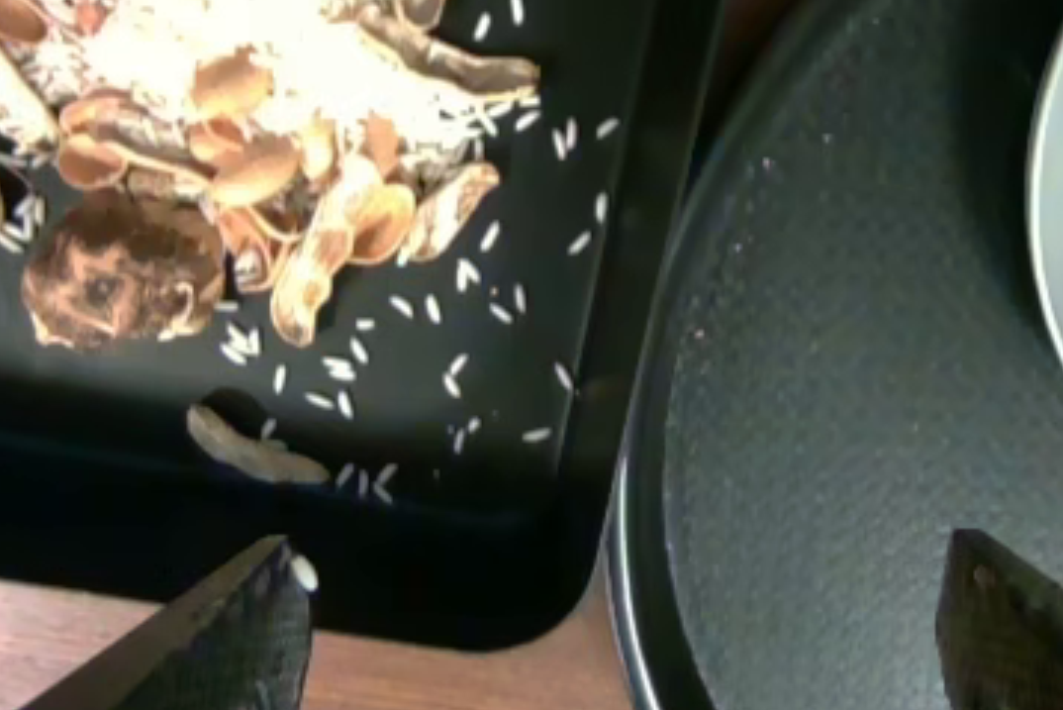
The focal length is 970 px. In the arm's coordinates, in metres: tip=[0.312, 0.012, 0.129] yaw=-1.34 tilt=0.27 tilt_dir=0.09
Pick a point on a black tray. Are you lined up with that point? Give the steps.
Black tray: pixel (40, 479)
Going straight down, the gripper lands at: (607, 285)
Offset right in the image ≈ -0.133 m
Offset up in the image ≈ -0.047 m
Image right, in the arm's axes = (cos(yaw), sin(yaw)) = (cos(-1.34), sin(-1.34)) = (0.229, -0.973)
Image up, in the arm's axes = (-sin(yaw), cos(yaw)) = (0.973, 0.229)
Move = offset right × image right + offset up × image up = -0.133 × (0.229, -0.973) + (-0.047) × (0.973, 0.229) = (-0.076, 0.119) m
Goal = tip + move = (0.312, 0.012) + (-0.076, 0.119) = (0.236, 0.131) m
Length of the move = √((-0.076)² + 0.119²) = 0.141 m
Lined up (within 0.02 m)? 0.141 ≥ 0.02, so no
